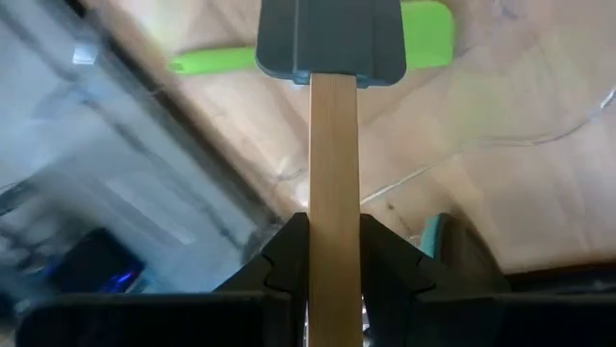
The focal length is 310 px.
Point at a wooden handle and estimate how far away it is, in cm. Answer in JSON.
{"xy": [334, 294], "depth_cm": 8.1}
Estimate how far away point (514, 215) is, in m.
0.252
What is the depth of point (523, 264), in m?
0.279
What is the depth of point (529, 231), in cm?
25.6
